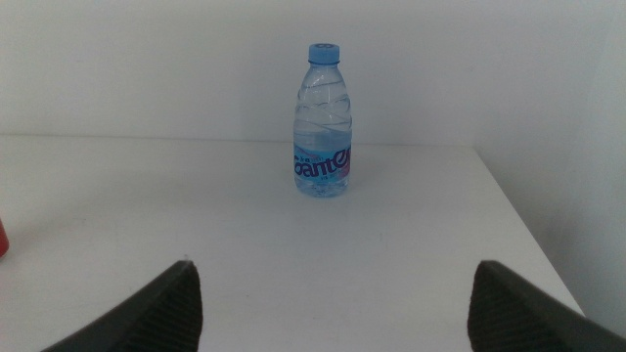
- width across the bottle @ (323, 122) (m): 0.06
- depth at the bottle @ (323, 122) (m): 0.48
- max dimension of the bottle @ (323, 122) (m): 0.17
